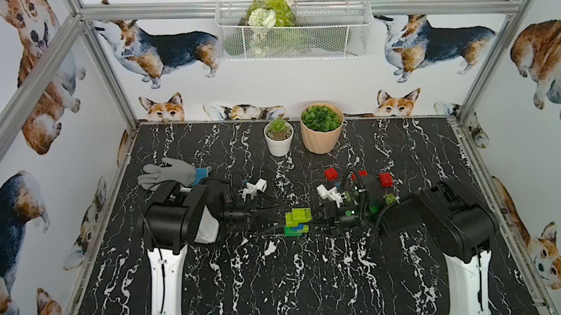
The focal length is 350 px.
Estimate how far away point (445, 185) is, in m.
0.634
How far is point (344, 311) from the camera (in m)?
0.836
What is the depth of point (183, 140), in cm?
119.6
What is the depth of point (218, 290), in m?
0.866
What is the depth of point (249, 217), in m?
0.871
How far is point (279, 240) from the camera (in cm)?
95.2
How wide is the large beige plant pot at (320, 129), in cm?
13.1
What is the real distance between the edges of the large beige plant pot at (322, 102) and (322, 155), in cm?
17.3
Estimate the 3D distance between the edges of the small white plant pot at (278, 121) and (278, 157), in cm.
12.4
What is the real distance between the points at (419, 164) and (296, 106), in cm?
46.8
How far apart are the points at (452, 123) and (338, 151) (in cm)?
45.0
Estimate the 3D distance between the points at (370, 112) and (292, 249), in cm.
60.6
